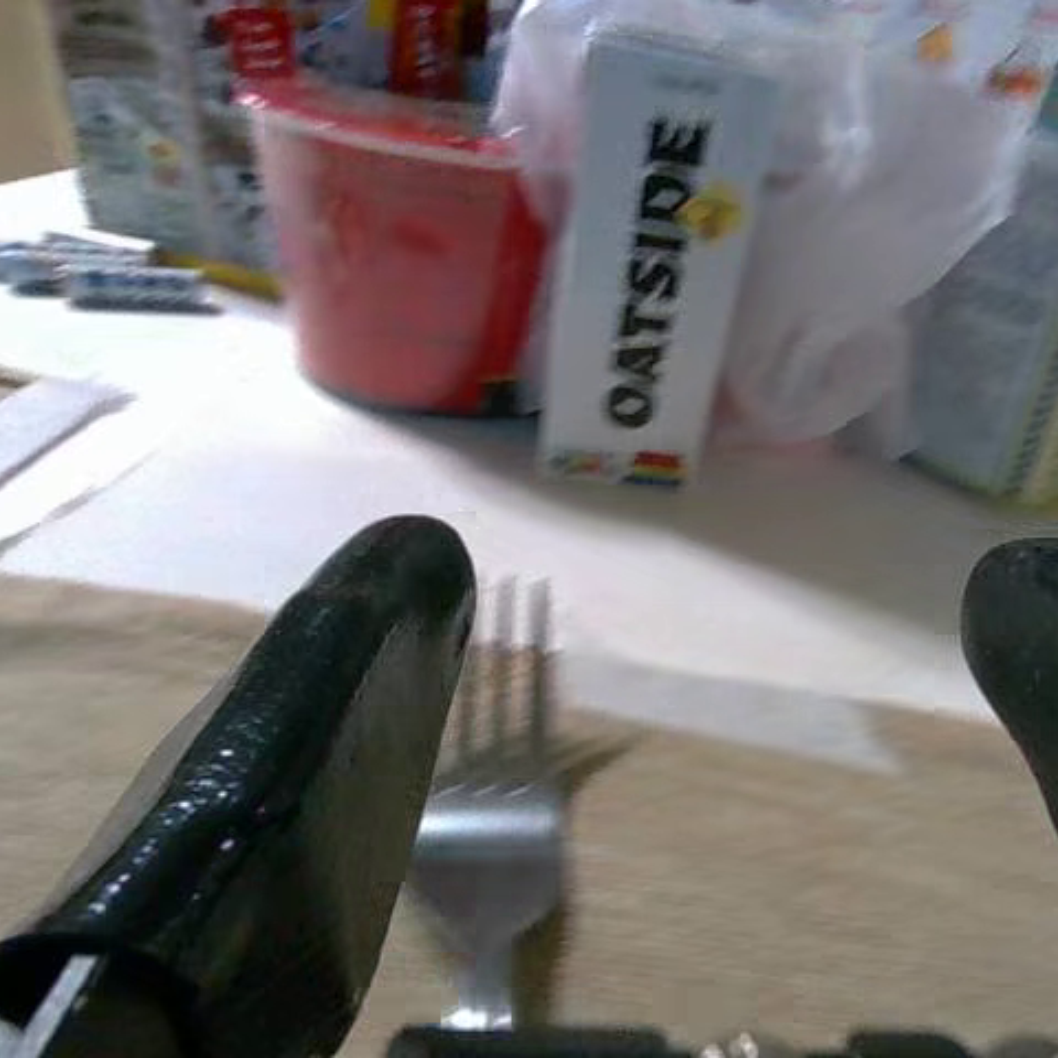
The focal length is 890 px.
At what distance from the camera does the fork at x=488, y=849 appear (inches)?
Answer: ~5.5 in
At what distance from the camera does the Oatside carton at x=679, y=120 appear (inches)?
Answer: ~8.2 in
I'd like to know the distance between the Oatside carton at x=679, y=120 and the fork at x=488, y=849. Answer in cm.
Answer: ~16.5 cm
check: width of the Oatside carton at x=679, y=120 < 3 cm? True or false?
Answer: false
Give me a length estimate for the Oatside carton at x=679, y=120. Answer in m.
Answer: ~0.115 m
